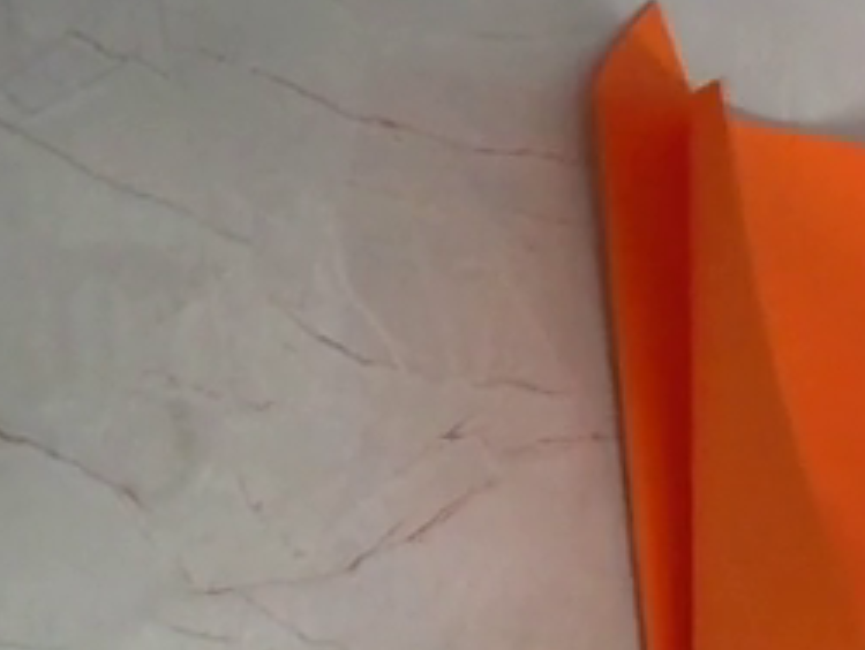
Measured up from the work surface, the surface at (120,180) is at 0.0 cm.
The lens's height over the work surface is 11.7 cm.
